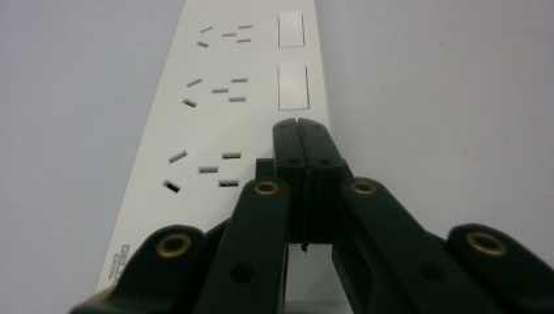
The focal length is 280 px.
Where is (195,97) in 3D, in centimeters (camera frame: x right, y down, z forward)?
(-4.0, -2.9, 13.9)

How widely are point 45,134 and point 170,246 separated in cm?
16.5

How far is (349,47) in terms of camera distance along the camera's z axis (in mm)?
185

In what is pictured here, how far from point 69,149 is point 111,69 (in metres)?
0.068

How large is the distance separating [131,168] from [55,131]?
6.5 centimetres

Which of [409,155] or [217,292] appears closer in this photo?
[217,292]

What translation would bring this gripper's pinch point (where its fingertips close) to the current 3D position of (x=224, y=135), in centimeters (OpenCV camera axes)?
(-3.3, -1.1, 1.3)

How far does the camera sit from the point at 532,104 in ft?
0.484

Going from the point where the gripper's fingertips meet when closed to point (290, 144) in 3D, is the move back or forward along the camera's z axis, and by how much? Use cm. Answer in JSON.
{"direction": "back", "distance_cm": 1.7}

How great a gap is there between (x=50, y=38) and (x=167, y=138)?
0.627 feet

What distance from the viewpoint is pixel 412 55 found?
0.574 ft

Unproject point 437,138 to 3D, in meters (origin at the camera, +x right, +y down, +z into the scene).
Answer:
(0.081, -0.010, 0.142)

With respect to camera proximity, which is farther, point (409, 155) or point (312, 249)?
point (409, 155)

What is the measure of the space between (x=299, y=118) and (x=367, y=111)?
60 mm

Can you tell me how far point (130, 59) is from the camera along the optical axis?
0.202 metres

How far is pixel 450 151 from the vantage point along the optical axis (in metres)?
0.138

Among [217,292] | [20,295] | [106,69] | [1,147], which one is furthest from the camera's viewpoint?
[106,69]

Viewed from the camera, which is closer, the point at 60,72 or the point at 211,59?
the point at 211,59

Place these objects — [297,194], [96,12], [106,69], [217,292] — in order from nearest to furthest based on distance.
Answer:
[217,292], [297,194], [106,69], [96,12]

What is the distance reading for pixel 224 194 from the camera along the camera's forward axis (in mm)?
97

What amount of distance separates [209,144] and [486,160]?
0.423ft

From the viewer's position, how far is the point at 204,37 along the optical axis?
0.166 meters

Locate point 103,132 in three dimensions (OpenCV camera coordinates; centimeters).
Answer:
(-10.2, -1.4, 16.7)

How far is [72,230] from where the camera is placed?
135 mm

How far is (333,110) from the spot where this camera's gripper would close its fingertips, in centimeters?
5.8

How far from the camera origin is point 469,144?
0.138 metres

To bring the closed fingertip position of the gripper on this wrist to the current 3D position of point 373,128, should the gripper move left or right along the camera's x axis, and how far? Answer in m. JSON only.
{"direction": "right", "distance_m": 0.040}
